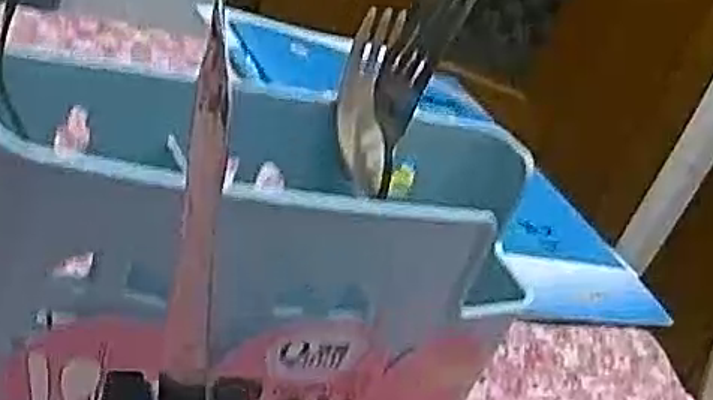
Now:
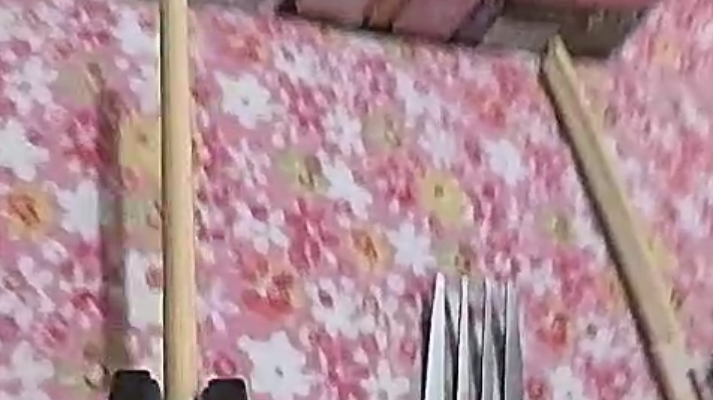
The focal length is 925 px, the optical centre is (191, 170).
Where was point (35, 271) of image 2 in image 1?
out of view
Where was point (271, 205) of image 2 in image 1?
out of view
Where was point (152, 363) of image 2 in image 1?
out of view
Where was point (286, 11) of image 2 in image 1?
out of view
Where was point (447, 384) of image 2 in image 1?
out of view
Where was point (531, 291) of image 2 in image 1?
out of view
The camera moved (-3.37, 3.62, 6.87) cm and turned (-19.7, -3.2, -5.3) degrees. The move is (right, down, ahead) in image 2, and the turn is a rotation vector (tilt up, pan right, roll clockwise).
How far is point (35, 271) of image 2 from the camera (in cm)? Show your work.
In image 1: out of view, so can't triangulate
Depth ≈ 15.4 cm
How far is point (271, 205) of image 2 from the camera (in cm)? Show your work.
In image 1: out of view, so can't triangulate
Depth ≈ 18.1 cm
